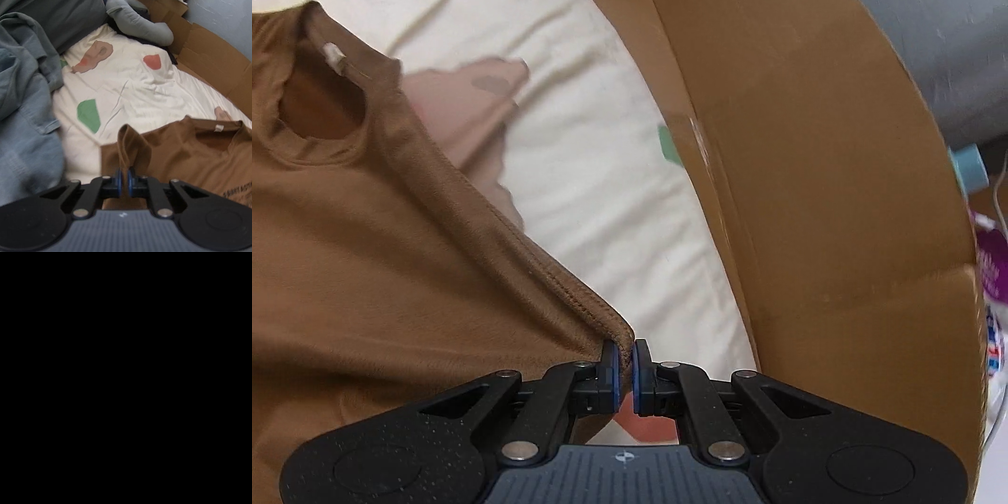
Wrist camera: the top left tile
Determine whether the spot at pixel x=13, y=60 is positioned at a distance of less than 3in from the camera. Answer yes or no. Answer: No
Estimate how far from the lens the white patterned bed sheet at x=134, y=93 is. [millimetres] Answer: Approximately 345mm
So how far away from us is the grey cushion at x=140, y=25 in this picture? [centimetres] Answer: Approximately 37.9cm
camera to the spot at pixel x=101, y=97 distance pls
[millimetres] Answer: Approximately 309mm
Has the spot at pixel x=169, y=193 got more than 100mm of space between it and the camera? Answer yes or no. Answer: No
